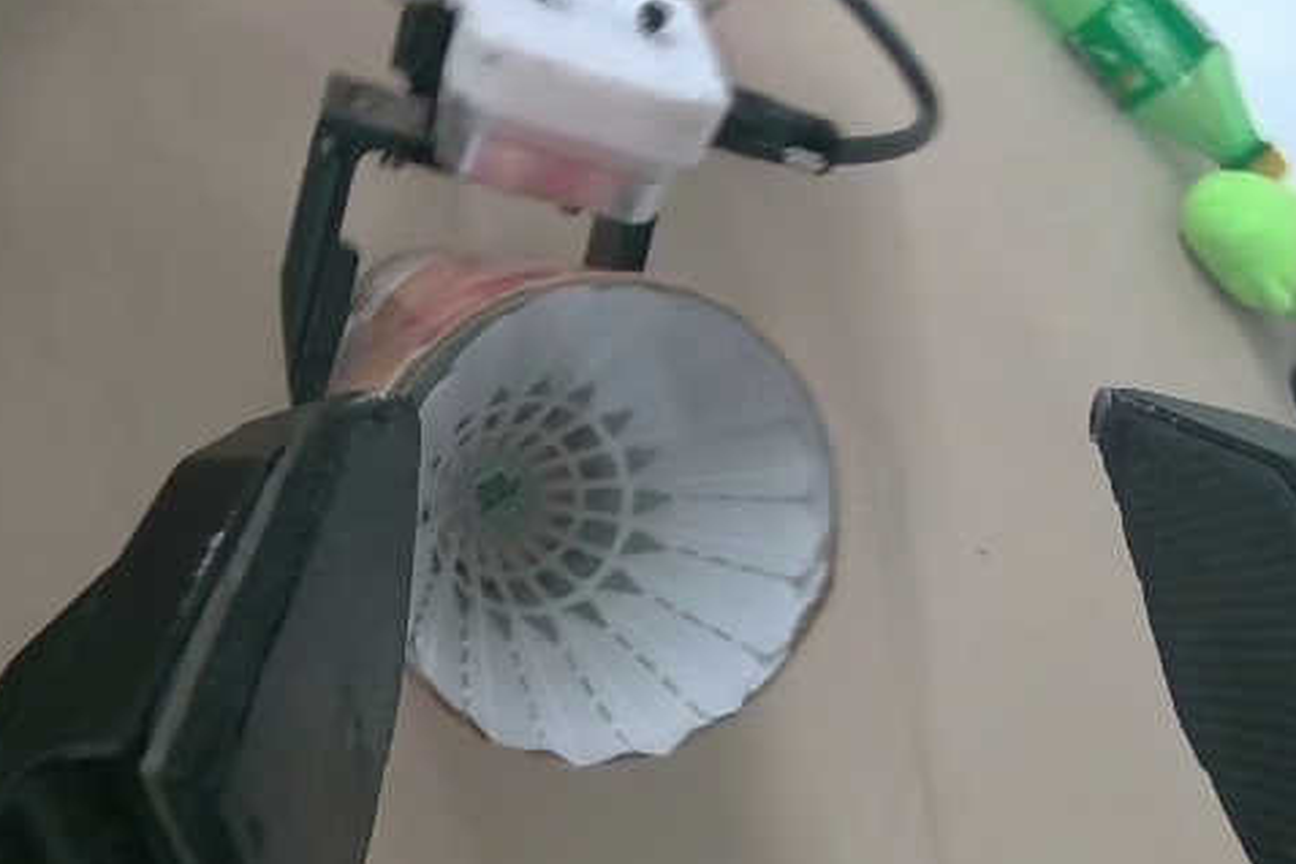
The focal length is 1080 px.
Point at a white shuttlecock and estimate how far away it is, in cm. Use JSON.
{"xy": [601, 531], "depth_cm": 17.5}
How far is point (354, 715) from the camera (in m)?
0.078
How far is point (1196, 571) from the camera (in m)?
0.086
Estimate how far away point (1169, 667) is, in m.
0.091
